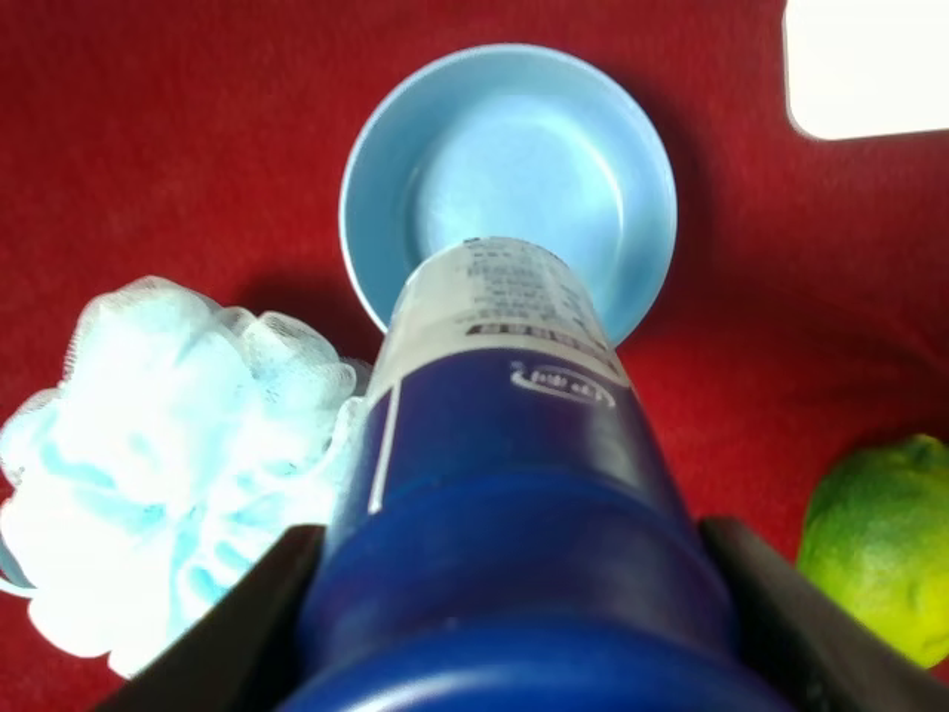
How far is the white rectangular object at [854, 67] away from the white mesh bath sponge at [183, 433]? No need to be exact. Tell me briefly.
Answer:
Approximately 10 in.
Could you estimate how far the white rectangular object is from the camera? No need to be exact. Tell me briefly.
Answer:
Depth: 13 in.
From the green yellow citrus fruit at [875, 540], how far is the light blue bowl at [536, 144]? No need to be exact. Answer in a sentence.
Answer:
It's about 7 in.
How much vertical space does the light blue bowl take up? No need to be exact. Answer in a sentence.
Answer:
It stands 2 in high.
